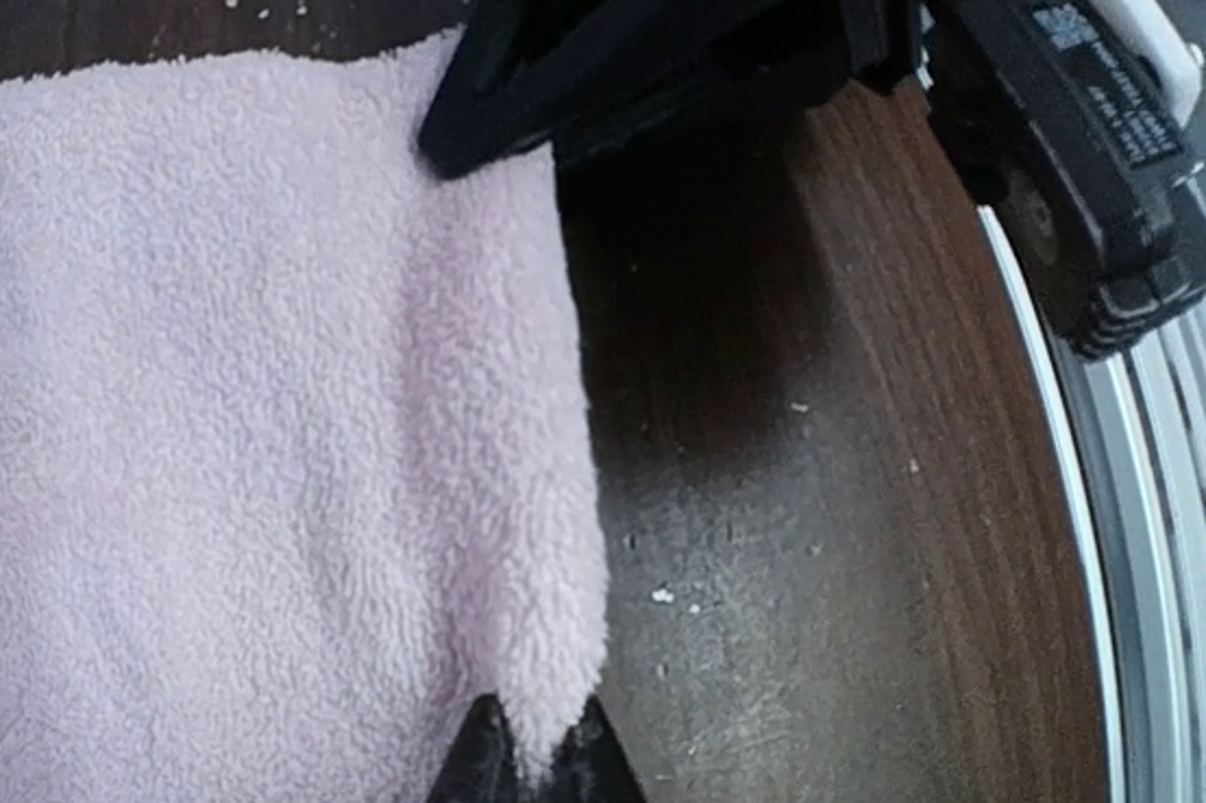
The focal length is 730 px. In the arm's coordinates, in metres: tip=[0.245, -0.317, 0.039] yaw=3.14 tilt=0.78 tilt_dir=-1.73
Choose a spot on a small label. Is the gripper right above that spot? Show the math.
Small label: at (1141, 125)
Where the gripper would land: (536, 728)
Gap right in the picture ≈ 0.069 m
Gap up in the picture ≈ 0.067 m
Picture right, in the arm's axes = (cos(yaw), sin(yaw)) = (cos(3.14), sin(3.14)) = (-1.000, 0.002)
Picture up, in the arm's axes = (-sin(yaw), cos(yaw)) = (-0.002, -1.000)
Move = gap right * picture right + gap up * picture up = 0.069 * (-1.000, 0.002) + 0.067 * (-0.002, -1.000) = (-0.069, -0.067) m
Target = tip + move = (0.245, -0.317) + (-0.069, -0.067) = (0.176, -0.384) m
Length of the move = sqrt((-0.069)^2 + (-0.067)^2) = 0.096 m
Lined up (within 0.02 m)? 0.096 >= 0.02, so no
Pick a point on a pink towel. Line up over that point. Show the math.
Pink towel: at (201, 455)
Where the gripper would land: (536, 728)
Gap right in the picture ≈ -0.055 m
Gap up in the picture ≈ 0.040 m
Picture right, in the arm's axes = (cos(yaw), sin(yaw)) = (cos(3.14), sin(3.14)) = (-1.000, 0.002)
Picture up, in the arm's axes = (-sin(yaw), cos(yaw)) = (-0.002, -1.000)
Move = gap right * picture right + gap up * picture up = -0.055 * (-1.000, 0.002) + 0.040 * (-0.002, -1.000) = (0.055, -0.040) m
Target = tip + move = (0.245, -0.317) + (0.055, -0.040) = (0.300, -0.357) m
Length of the move = sqrt(0.055^2 + (-0.040)^2) = 0.068 m
Lined up before the move (within 0.02 m)? 0.068 >= 0.02, so no
